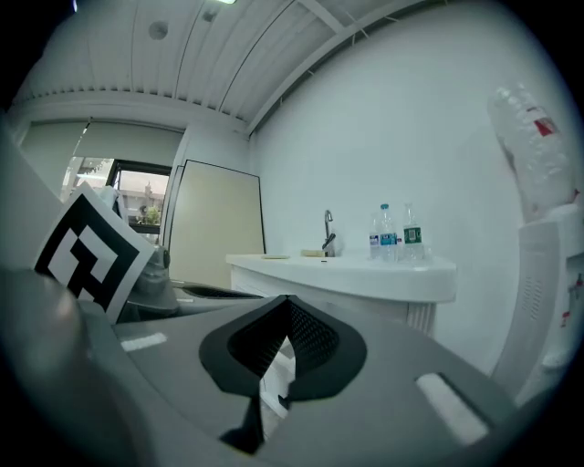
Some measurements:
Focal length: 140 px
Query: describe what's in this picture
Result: A fisheye view over a gripper of a white room with a sink counter holding a few bottles, a water dispenser on the right, and a black-and-white marker and window on the left.
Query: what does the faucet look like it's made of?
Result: shiny metal
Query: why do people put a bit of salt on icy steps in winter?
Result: Salt lowers the freezing point of water, so the ice melts and the steps get less slippery.
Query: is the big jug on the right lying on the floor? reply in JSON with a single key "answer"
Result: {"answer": "no"}
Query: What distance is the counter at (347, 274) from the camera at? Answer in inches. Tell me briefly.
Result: Estimated at 9.3 in.
